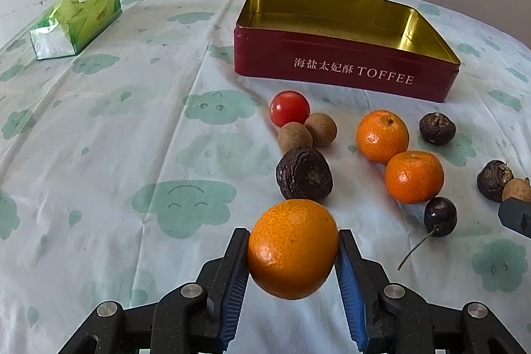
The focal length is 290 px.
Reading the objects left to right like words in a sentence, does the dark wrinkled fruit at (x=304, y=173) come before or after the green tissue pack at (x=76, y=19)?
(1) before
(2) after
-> (2) after
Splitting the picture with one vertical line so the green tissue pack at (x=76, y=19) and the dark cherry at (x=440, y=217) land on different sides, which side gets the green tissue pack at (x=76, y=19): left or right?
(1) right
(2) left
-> (2) left
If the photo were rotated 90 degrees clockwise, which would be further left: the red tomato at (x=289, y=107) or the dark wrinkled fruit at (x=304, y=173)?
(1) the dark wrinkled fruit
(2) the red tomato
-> (1) the dark wrinkled fruit
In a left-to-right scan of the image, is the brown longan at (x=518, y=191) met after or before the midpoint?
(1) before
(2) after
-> (2) after
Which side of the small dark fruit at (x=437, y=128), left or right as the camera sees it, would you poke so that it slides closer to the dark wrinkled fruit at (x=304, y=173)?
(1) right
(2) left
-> (1) right
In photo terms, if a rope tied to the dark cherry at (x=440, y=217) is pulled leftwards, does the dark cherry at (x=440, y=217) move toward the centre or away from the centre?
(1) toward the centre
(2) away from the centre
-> (1) toward the centre
